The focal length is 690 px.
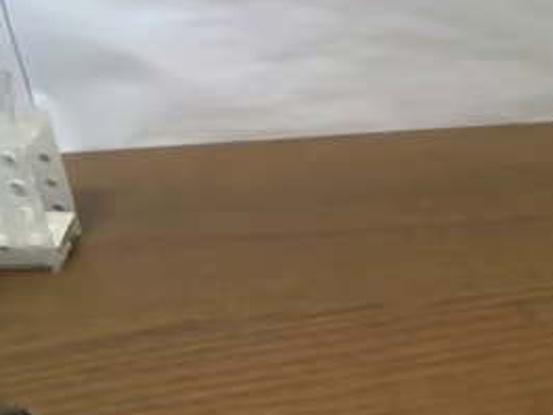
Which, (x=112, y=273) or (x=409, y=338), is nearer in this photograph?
(x=409, y=338)

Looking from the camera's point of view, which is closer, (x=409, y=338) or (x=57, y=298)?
(x=409, y=338)

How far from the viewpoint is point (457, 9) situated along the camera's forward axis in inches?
22.93

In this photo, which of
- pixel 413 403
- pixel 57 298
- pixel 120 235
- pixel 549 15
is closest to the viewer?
pixel 413 403

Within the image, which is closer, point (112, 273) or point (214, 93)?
point (112, 273)

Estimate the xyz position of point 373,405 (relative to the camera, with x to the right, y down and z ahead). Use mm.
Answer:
(50, 101, 341)

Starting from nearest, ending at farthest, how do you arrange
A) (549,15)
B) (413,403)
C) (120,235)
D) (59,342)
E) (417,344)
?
(413,403), (417,344), (59,342), (120,235), (549,15)

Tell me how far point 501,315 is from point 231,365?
0.525ft

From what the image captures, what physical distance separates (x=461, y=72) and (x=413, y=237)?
210 mm

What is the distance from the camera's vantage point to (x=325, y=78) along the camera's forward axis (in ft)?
2.015

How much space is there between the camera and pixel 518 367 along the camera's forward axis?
353mm

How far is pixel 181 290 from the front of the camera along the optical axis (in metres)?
0.446

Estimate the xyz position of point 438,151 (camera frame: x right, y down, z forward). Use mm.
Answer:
(143, -49, 590)

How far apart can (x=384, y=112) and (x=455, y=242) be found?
0.200 metres

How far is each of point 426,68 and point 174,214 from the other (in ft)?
0.847

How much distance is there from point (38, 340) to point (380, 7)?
373 millimetres

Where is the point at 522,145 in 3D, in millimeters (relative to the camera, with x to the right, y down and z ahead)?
(220, -56, 591)

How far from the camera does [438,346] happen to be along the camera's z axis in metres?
0.375

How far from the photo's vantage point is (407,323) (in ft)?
1.294

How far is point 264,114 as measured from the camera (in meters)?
0.631

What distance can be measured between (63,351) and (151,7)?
0.304 metres

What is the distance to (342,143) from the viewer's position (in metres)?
0.622

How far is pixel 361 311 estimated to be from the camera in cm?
40.9
